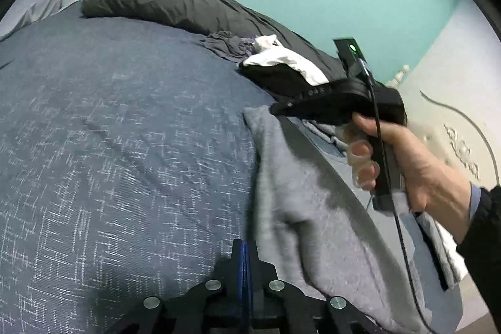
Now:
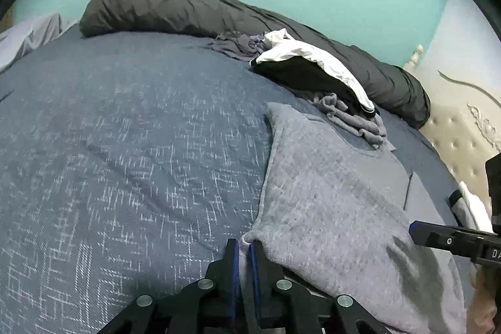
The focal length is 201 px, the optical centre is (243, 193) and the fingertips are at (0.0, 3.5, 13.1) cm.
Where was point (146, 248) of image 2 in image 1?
[139, 216]
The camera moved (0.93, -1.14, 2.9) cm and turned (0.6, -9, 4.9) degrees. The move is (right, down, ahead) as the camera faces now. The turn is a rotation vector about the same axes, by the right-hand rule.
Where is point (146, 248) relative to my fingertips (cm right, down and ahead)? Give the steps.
In image 1: (139, 216)
Lens distortion: noticeable, but triangulation still works here
With the camera's turn undone = (139, 216) rotated by (-0.6, 9, -4.9) degrees = (178, 224)
Shift in x = 178 − 146 = 32 px
Pixels from centre = 178 − 243 = -65 px
Depth = (focal length × move right − pixels from centre × move ahead) / shift = (201 × 0.93 − (-65) × 2.9) / 32 = (186.93 − (-188.5)) / 32 = 375.43 / 32 = 11.7 cm
Right of the camera ≈ -6.4 cm
Down from the camera ≈ 3.6 cm
From the fingertips = (right, down, depth) − fingertips = (-6.4, 3.6, 11.7) − (0.0, 3.5, 13.1) = (-6.4, 0.1, -1.4) cm
Between the fingers? no
